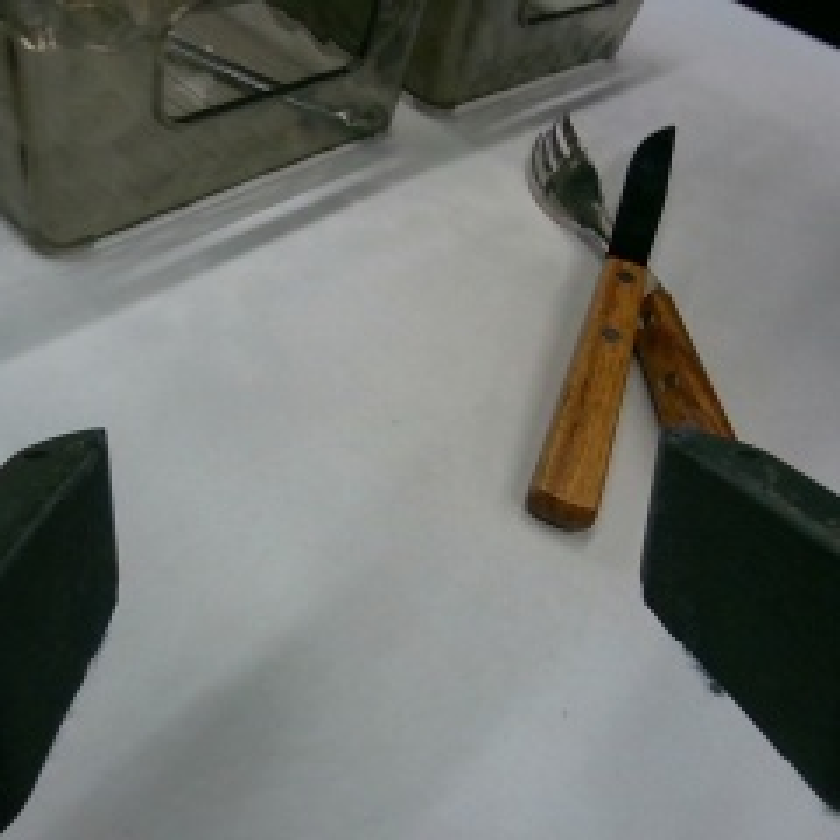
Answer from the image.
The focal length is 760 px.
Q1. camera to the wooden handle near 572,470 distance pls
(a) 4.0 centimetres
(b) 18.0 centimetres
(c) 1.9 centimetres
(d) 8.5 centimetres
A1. b

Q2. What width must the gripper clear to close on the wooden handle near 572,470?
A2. 1.4 centimetres.

